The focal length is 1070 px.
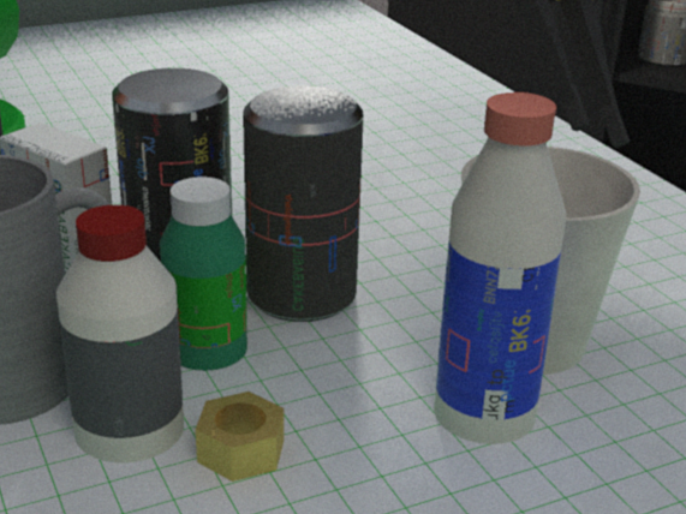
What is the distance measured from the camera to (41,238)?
499mm

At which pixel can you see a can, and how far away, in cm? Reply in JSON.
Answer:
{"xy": [302, 201], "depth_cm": 57.6}

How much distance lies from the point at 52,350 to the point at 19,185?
85 mm

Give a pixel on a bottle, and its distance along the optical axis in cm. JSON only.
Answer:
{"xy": [207, 274], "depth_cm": 54.4}

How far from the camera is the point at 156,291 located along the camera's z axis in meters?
0.48

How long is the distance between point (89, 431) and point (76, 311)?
66mm

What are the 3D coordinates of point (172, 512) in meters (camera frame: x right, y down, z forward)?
(-0.077, 0.115, 0.476)

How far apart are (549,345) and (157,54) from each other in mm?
596

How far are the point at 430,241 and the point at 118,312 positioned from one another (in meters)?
0.29

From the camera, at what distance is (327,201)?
1.901ft

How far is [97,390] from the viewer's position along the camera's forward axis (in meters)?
0.48

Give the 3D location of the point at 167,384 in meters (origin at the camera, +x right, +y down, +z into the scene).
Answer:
(-0.082, 0.060, 0.498)

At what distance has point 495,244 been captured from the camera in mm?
473

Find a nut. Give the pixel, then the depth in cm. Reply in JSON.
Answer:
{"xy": [239, 449], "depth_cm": 48.7}

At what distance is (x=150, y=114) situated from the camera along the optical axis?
0.58m

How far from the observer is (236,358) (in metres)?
0.58

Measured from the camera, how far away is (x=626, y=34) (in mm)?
1844
